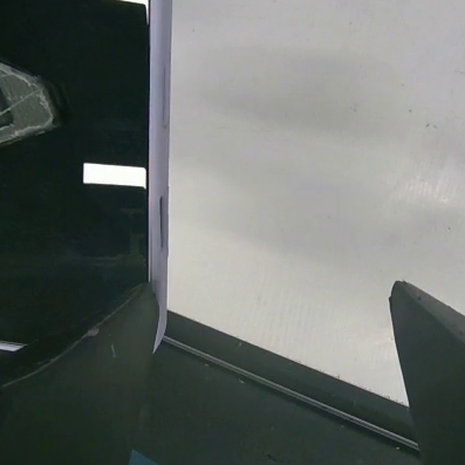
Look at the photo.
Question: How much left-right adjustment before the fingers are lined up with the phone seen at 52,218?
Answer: 71 mm to the left

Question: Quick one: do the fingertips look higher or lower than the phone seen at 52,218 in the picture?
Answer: lower

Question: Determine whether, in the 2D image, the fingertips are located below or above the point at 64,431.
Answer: above

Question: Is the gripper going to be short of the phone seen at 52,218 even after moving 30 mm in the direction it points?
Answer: no

